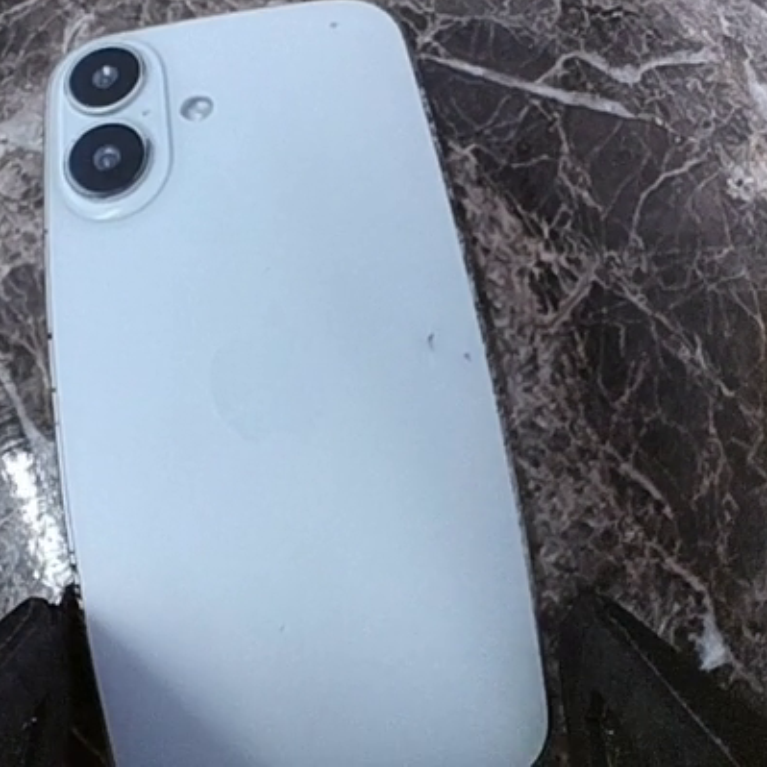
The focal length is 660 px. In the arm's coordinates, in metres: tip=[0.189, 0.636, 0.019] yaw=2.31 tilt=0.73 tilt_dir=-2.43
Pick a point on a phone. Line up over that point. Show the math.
Phone: at (291, 489)
Going straight down, the gripper lands at: (317, 642)
Error right in the image ≈ -0.004 m
Error up in the image ≈ 0.025 m
Image right, in the arm's axes = (cos(yaw), sin(yaw)) = (cos(2.31), sin(2.31)) = (-0.674, 0.739)
Image up, in the arm's axes = (-sin(yaw), cos(yaw)) = (-0.739, -0.674)
Move = error right × image right + error up × image up = -0.004 × (-0.674, 0.739) + 0.025 × (-0.739, -0.674) = (-0.016, -0.020) m
Target = tip + move = (0.189, 0.636) + (-0.016, -0.020) = (0.173, 0.616) m
Distance to move = √((-0.016)² + (-0.020)²) = 0.026 m
Lined up before the move (within 0.02 m)? 0.026 ≥ 0.02, so no
